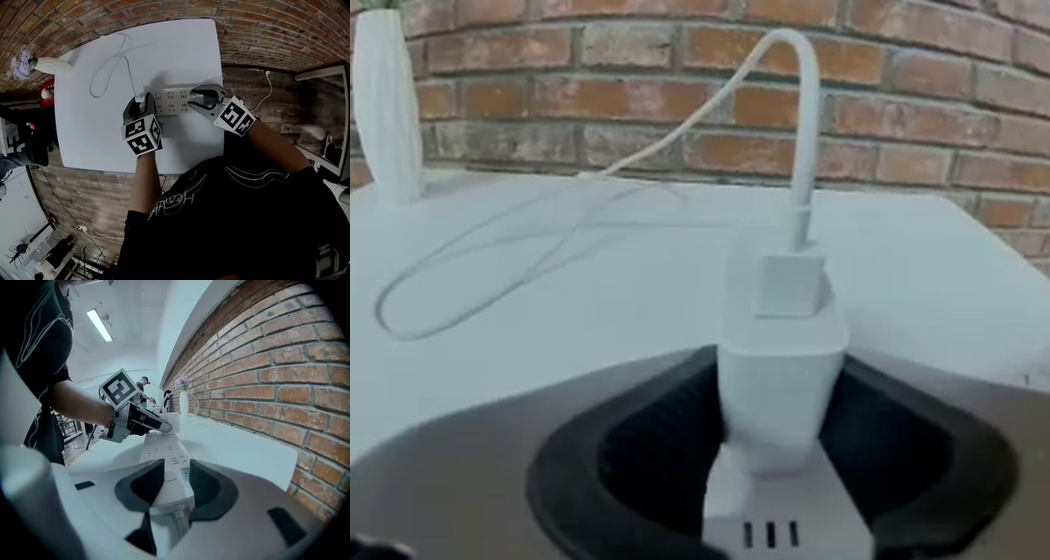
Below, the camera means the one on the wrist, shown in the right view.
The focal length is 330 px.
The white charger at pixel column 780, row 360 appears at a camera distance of 3.2 inches.
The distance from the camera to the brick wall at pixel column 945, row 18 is 9.3 inches.
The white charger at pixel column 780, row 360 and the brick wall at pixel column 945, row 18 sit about 17.0 inches from each other.
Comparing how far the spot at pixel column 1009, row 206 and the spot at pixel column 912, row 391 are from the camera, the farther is the spot at pixel column 1009, row 206.
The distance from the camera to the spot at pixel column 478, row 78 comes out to 14.2 inches.
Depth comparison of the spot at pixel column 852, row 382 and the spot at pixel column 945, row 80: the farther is the spot at pixel column 945, row 80.
